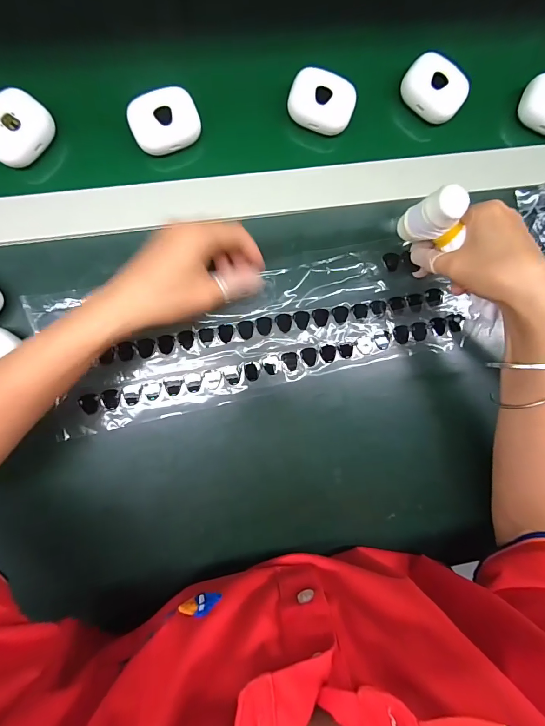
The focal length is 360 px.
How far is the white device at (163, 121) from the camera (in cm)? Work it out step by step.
Edges: (131, 133), (197, 109)
Real size ≈ 6.1 cm
Size in pixels = sqrt((197 - 131)^2 + (133 - 109)^2) = 70 px
Depth = focal length * real size / size in pixels = 360 * 6.1 / 70 = 31.4 cm
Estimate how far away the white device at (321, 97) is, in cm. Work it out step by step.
Edges: (289, 90), (353, 114)
Real size ≈ 6.2 cm
Size in pixels = sqrt((353 - 289)^2 + (114 - 90)^2) = 68 px
Depth = focal length * real size / size in pixels = 360 * 6.2 / 68 = 32.8 cm
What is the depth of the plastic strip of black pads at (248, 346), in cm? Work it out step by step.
Edges: (61, 410), (476, 320)
Real size ≈ 39.3 cm
Size in pixels = sqrt((476 - 61)^2 + (410 - 320)^2) = 425 px
Depth = focal length * real size / size in pixels = 360 * 39.3 / 425 = 33.3 cm
